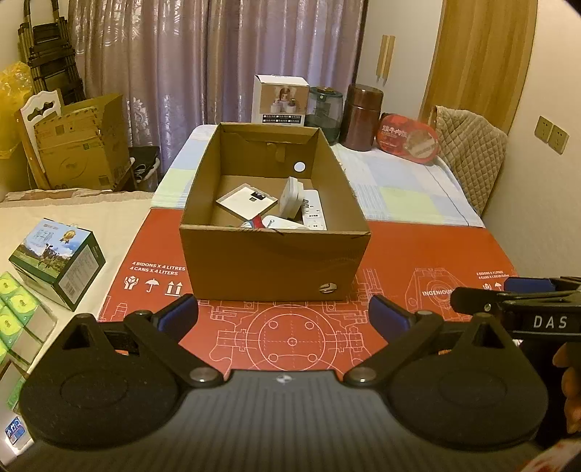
Seen from the camera, the point at <265, 165> lies at a depth of 58 cm.
Seen from the camera, the point at <120, 268> lies at a depth of 37 cm.
Seen from the camera, the point at <309, 257> lies at a depth of 31 cm.
Seen from the camera, the point at <500, 161> lies at a depth of 84 cm.
